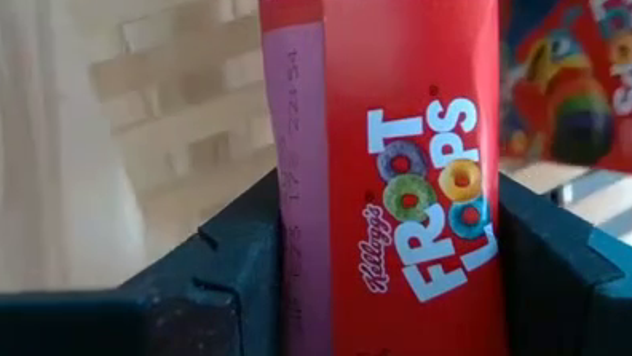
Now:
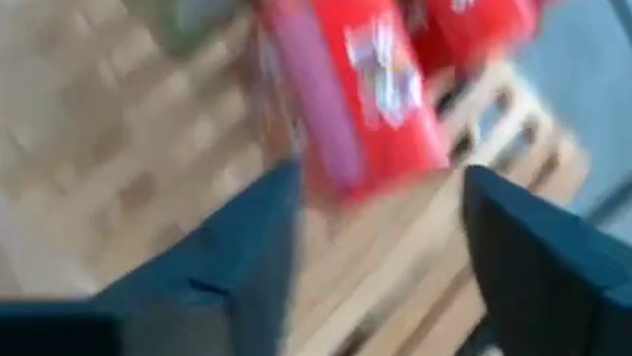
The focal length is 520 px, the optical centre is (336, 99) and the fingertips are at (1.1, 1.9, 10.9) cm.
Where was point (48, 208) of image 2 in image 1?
[129, 125]
